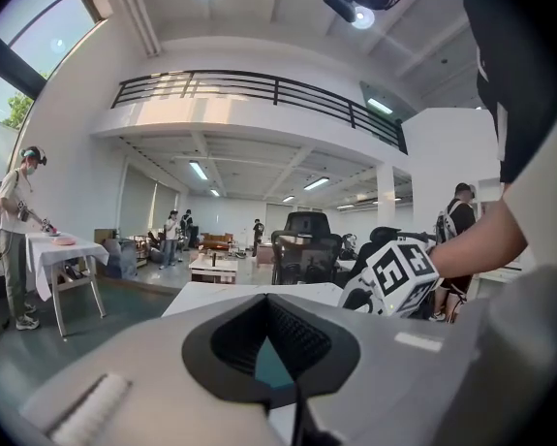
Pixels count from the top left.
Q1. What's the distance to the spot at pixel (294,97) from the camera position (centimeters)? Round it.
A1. 215 cm

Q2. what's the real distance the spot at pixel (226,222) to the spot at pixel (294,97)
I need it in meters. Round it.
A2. 3.96 m

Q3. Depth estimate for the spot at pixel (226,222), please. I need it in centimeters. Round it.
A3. 467 cm

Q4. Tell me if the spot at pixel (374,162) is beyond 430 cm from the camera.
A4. no

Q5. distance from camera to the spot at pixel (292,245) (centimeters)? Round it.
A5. 110 cm

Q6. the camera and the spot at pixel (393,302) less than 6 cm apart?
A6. no

